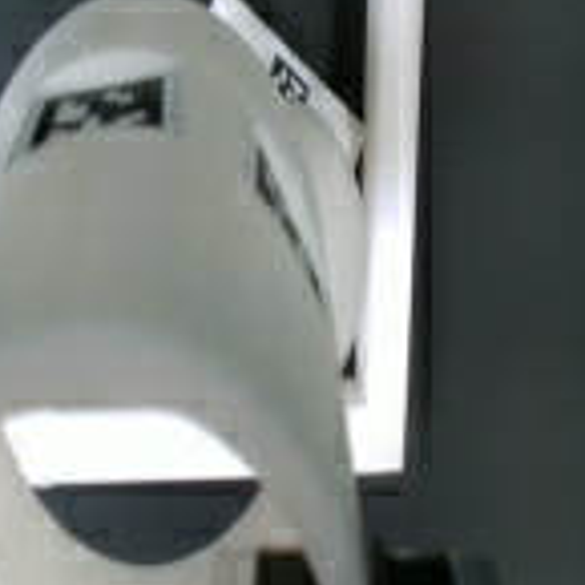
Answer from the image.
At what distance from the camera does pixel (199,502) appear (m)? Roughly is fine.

0.34 m

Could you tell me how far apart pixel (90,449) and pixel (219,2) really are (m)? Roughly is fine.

0.13 m

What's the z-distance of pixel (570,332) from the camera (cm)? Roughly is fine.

36 cm

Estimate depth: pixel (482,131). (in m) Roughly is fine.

0.34 m

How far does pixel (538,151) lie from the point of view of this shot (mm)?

346 mm

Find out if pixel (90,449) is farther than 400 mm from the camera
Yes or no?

no

